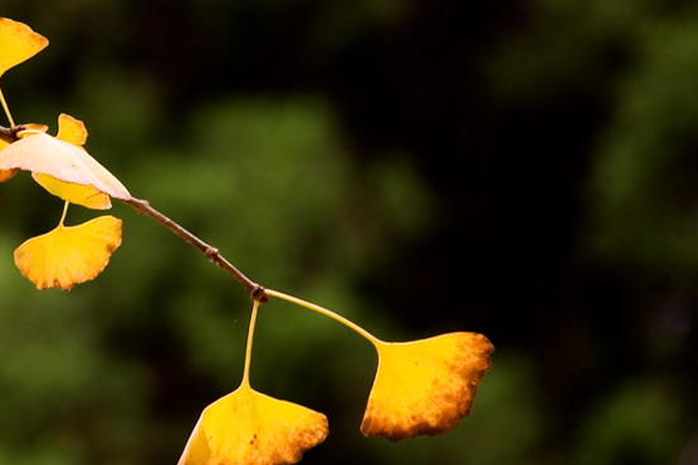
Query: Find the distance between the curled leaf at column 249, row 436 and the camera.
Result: about 73.8 cm
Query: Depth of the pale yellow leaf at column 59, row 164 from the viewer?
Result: about 64.6 cm
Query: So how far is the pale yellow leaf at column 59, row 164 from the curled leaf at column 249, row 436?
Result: about 15.8 cm
